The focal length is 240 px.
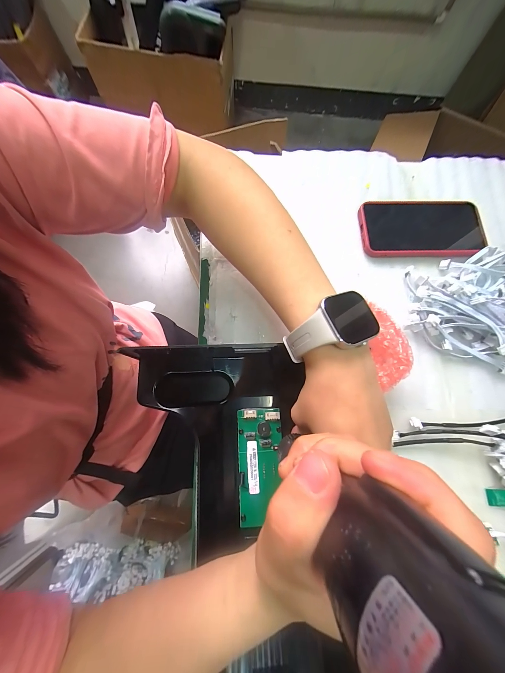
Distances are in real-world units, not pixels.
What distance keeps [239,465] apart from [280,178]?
425 millimetres

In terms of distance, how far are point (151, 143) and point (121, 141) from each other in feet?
0.07

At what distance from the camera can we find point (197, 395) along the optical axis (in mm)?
266

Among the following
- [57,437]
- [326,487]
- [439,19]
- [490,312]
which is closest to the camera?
[326,487]

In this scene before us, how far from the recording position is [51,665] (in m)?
0.17

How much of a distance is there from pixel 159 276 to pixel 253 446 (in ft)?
3.54

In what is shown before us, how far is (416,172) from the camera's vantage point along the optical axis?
13.93 inches

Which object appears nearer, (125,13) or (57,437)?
(57,437)

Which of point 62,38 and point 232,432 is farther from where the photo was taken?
point 62,38

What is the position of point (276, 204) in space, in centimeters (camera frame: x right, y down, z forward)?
(2.0, -11.4, 20.8)

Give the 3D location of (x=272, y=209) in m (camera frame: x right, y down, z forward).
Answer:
(0.016, -0.106, 0.202)

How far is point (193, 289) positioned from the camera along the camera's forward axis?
1.09 metres

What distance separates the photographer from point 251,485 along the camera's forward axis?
0.24 meters

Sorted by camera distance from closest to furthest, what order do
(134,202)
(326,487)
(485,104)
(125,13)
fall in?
(326,487), (134,202), (125,13), (485,104)

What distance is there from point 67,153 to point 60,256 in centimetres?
10.4

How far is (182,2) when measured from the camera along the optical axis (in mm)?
868

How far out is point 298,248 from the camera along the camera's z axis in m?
0.20

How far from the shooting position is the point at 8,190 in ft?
0.53

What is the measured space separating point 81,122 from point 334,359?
9.80 inches

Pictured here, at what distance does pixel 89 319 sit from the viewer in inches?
10.30

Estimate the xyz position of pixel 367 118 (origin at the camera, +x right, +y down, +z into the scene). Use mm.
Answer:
(673, -1272, 1409)

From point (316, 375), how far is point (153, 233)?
1.29 meters

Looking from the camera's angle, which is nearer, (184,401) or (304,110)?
(184,401)
